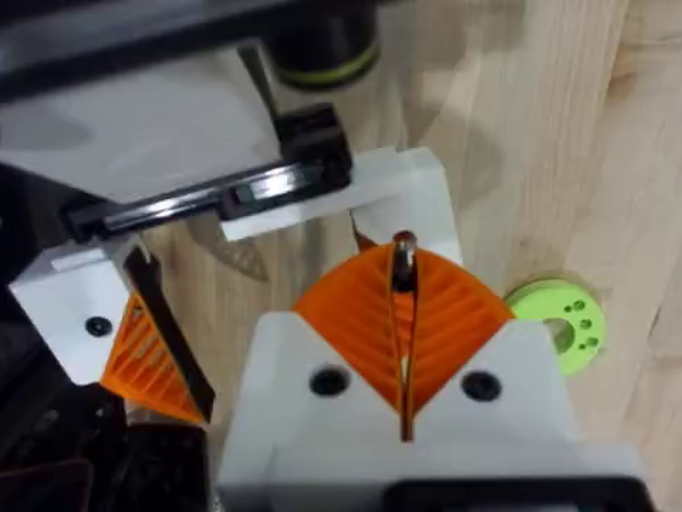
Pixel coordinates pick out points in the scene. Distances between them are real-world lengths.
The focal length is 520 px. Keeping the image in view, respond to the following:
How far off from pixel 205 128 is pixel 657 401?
48.6 centimetres

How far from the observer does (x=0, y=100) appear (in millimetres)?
65

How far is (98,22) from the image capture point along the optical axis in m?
0.061

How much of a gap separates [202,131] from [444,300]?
0.090 m

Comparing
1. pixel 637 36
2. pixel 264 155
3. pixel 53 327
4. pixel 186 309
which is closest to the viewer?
pixel 264 155

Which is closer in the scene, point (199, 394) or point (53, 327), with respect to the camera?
point (53, 327)

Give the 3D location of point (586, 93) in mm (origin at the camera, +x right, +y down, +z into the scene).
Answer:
(170, -114, 346)

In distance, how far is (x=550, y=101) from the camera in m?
0.350

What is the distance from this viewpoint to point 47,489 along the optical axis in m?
1.329

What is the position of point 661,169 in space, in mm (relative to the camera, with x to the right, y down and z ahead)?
(238, -64, 365)

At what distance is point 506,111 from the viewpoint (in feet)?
1.165

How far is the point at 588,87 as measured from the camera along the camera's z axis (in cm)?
34.4

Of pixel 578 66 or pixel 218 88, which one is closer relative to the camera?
pixel 218 88

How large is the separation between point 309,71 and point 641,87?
1.152ft

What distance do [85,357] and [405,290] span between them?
0.139 metres

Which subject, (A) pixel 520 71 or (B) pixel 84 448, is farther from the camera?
(B) pixel 84 448

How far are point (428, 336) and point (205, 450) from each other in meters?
0.397

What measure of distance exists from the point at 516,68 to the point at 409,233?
0.653 feet

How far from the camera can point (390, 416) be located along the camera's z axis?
0.133 meters

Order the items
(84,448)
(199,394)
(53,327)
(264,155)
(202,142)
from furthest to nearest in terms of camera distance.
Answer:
(84,448)
(199,394)
(53,327)
(264,155)
(202,142)

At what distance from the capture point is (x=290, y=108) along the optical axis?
0.362 metres

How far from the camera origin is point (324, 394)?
146 mm

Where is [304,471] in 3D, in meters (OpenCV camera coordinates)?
(-0.007, 0.045, 0.111)
